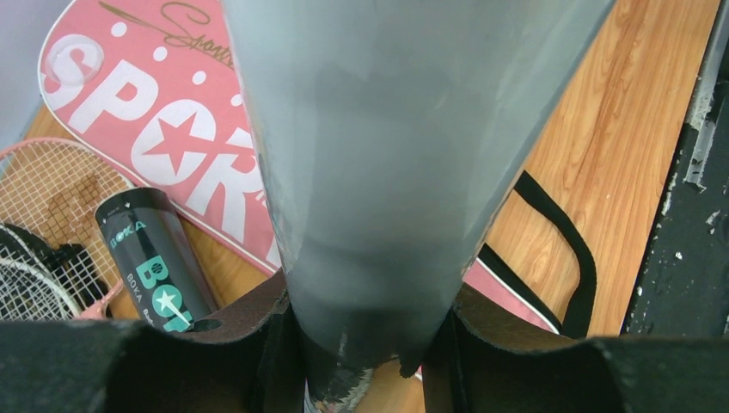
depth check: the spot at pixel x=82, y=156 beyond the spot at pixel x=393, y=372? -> yes
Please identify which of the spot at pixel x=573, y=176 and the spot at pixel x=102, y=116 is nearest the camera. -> spot at pixel x=573, y=176
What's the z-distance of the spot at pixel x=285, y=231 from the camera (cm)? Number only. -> 7.0
